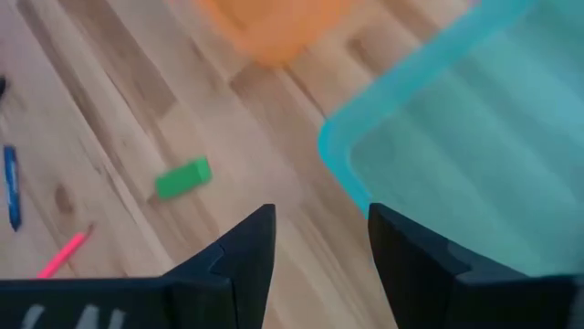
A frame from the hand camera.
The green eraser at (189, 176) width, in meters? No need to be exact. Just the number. 0.02
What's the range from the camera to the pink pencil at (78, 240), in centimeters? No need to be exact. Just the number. 27
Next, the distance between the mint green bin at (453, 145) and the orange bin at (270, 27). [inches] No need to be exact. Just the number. 7
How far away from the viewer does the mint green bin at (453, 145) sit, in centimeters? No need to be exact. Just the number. 21
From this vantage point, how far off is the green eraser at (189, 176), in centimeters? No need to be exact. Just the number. 25
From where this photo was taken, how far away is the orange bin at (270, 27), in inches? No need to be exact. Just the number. 10
